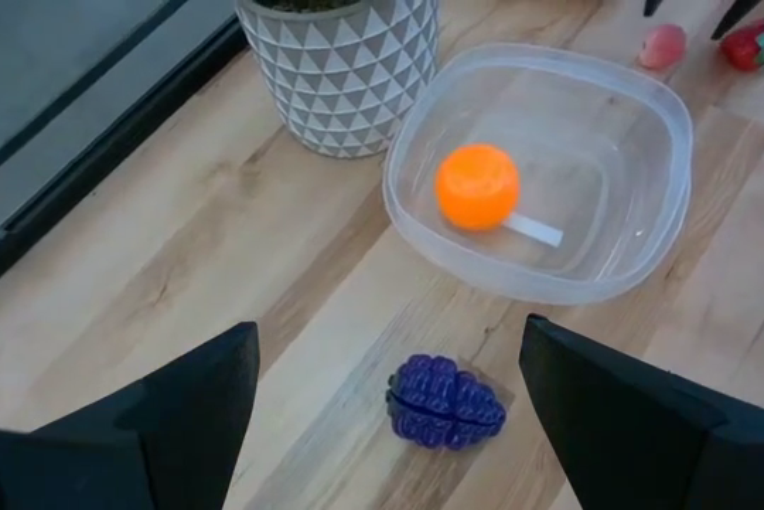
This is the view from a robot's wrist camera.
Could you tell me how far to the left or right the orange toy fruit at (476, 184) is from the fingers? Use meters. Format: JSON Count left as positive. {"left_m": -0.069}
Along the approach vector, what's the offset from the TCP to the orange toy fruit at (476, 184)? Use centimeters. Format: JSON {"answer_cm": 18.1}
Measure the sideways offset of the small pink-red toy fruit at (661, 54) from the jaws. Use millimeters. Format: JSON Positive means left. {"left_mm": -227}
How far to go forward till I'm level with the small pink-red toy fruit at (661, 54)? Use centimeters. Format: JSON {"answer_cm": 27.7}
